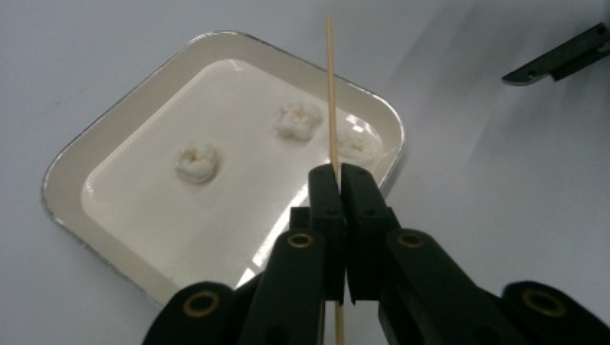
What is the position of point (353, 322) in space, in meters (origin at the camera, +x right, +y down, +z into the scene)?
(0.023, 0.069, 0.141)

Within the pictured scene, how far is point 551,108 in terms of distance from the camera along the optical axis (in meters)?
0.200

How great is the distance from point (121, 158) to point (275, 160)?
0.292 ft

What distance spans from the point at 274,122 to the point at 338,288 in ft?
0.427

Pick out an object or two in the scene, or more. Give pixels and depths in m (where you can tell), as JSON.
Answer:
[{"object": "thin wooden skewer", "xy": [331, 86]}, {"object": "tray", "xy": [123, 121], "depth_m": 0.180}]

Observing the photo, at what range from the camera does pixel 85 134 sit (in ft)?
0.546

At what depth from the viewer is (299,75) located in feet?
0.649

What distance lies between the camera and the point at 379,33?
233 millimetres

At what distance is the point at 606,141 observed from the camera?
188 mm

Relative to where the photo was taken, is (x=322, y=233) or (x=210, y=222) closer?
(x=322, y=233)

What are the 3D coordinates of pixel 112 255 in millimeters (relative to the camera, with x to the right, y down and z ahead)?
(-89, 39, 144)

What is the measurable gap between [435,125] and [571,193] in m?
0.082

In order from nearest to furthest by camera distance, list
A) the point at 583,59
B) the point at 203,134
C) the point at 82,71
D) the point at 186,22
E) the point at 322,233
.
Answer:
the point at 322,233 < the point at 583,59 < the point at 203,134 < the point at 82,71 < the point at 186,22

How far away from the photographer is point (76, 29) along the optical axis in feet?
0.767

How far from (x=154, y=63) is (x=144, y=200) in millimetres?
105

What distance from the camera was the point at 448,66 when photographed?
217 mm

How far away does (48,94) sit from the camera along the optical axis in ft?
0.669

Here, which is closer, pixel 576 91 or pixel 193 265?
pixel 193 265
